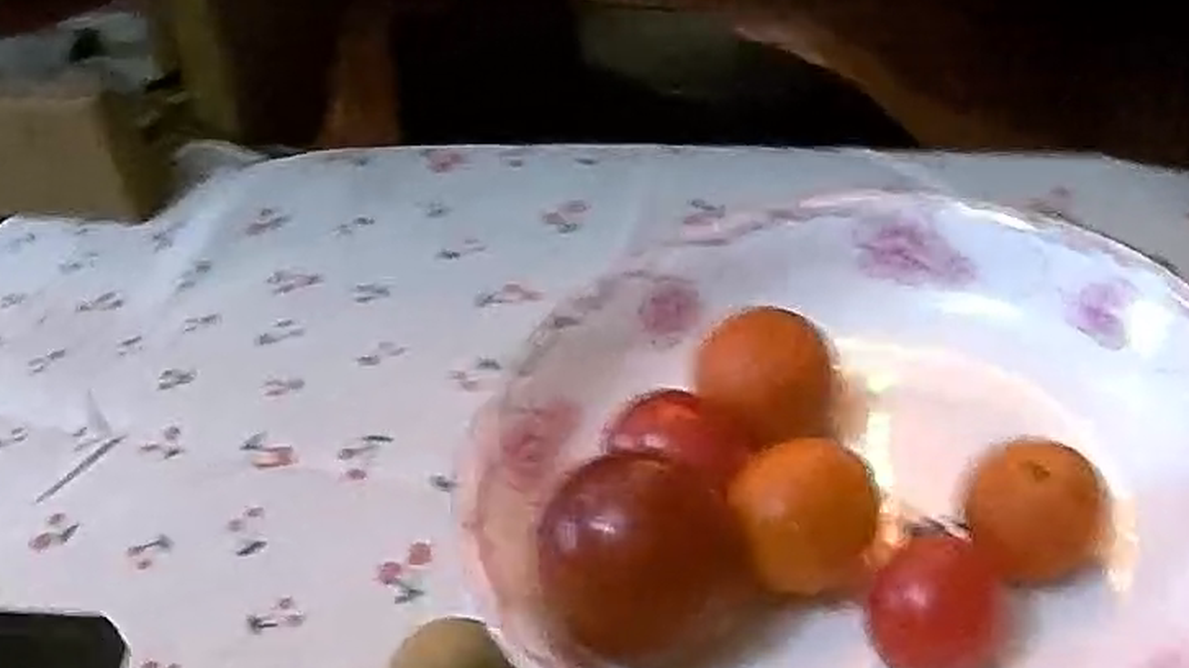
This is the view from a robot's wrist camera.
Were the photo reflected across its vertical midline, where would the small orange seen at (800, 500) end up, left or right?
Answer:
left
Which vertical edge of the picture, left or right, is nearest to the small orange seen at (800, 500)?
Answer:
right
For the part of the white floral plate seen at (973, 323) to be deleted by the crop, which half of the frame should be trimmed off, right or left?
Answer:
right
